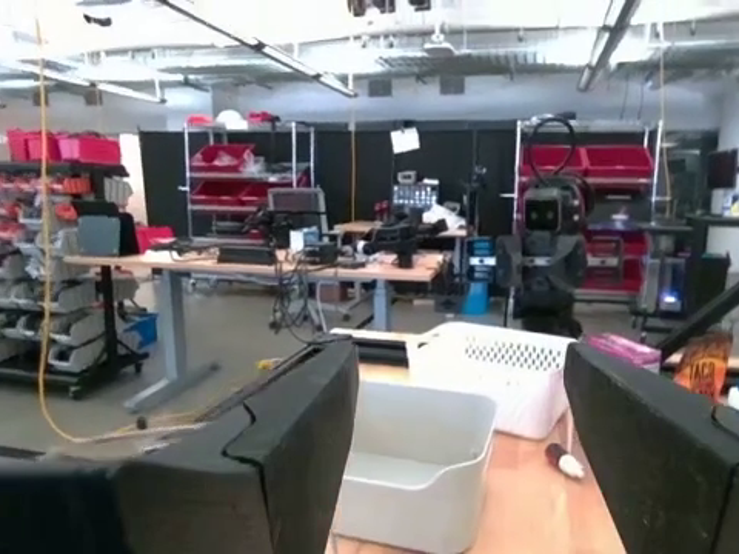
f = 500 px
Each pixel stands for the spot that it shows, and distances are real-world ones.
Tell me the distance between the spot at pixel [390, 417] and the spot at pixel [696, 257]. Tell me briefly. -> Looks like 12.3 feet.
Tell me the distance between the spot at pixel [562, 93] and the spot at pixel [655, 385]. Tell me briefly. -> Looks like 16.8 feet.
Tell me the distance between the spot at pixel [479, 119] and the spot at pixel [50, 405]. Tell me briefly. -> Looks like 13.3 feet.
